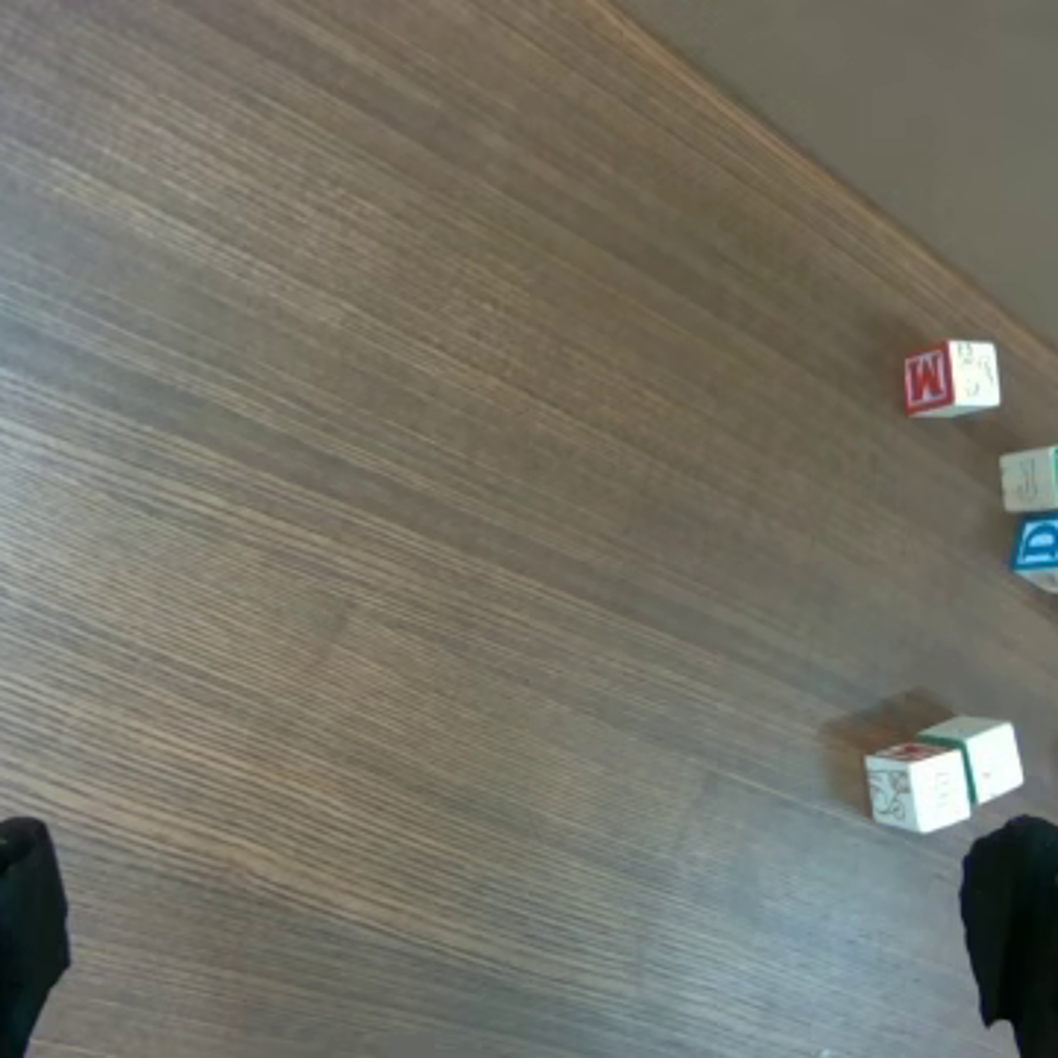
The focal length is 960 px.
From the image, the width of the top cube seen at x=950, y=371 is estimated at 0.040 m.
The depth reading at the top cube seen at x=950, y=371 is 0.435 m.
